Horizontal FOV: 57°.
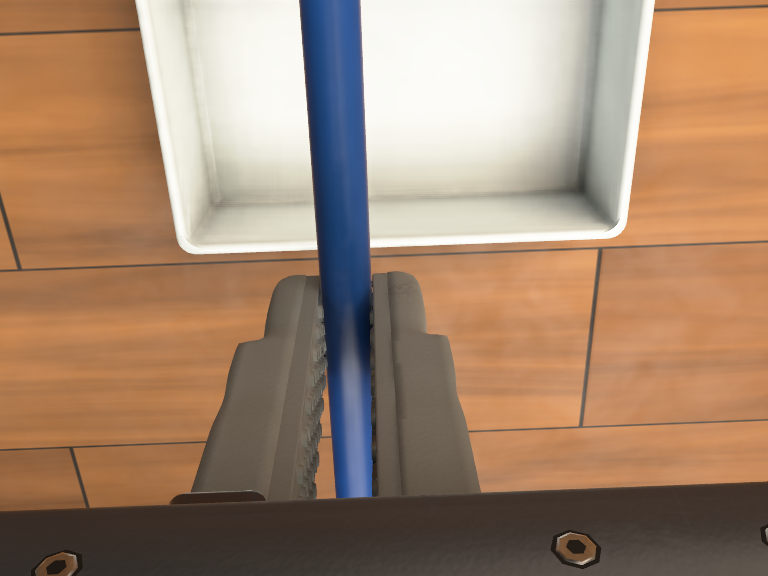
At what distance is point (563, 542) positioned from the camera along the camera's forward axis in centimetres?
6.9

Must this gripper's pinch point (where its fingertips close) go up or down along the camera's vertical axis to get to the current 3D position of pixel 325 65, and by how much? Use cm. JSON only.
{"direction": "up", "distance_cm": 4.6}

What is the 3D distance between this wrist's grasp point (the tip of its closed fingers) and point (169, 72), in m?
0.181

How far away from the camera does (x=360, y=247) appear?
0.472 ft

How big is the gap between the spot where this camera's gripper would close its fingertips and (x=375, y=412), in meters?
0.054

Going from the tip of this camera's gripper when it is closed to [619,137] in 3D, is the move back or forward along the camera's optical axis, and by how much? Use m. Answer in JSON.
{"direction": "forward", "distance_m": 0.141}

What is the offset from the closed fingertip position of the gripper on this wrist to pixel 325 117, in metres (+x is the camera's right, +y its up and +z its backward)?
(-0.003, 0.037, 0.032)

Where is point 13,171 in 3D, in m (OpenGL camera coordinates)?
(-0.188, 0.059, -0.357)

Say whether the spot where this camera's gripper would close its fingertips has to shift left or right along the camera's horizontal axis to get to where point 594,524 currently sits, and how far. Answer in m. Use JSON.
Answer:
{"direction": "right", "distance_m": 0.029}

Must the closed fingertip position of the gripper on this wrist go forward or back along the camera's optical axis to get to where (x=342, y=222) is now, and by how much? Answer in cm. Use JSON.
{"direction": "back", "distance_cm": 2.4}

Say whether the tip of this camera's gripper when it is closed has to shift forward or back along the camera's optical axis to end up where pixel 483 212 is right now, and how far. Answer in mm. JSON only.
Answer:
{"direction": "forward", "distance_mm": 175}

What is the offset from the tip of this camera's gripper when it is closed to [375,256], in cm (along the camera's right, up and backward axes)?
(0.3, 2.3, -21.9)

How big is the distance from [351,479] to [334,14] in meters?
0.104

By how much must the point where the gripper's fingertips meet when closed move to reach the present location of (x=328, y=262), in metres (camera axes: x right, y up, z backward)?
(-0.003, 0.011, 0.019)

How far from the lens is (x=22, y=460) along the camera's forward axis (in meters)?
0.438

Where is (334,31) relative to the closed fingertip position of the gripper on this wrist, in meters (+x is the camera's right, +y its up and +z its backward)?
(-0.001, 0.051, 0.039)

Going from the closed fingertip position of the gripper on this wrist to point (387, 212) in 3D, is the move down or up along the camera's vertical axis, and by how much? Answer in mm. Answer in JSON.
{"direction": "up", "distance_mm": 42}

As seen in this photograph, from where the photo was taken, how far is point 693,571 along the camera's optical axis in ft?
0.217
